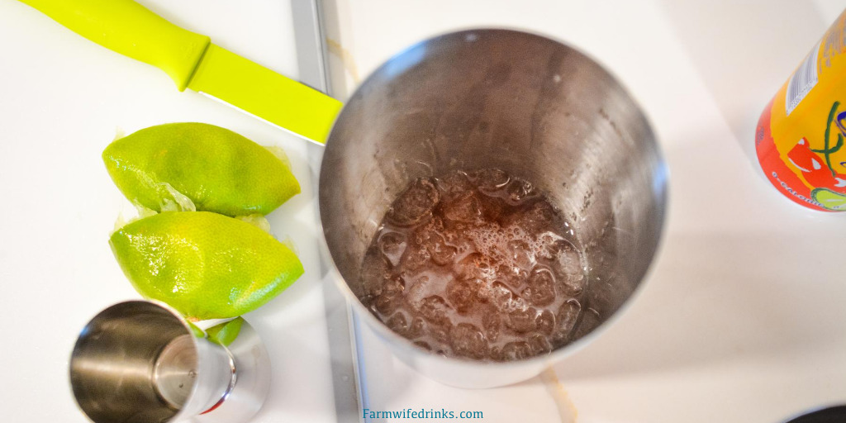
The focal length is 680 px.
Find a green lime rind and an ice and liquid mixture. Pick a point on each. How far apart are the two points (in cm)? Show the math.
Green lime rind: at (199, 170), depth ≈ 21.2 cm
Ice and liquid mixture: at (476, 268), depth ≈ 22.0 cm
Offset across the image ≈ 9.2 cm
Depth offset = 22.0 − 21.2 = 0.8 cm
Total distance = √(offset across the image² + depth offset²) = √(9.2² + 0.8²) = 9.2 cm
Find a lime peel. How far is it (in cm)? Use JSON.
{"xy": [204, 262], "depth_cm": 19.7}
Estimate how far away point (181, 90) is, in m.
0.24
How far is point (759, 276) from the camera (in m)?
0.23
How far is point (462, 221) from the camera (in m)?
0.23
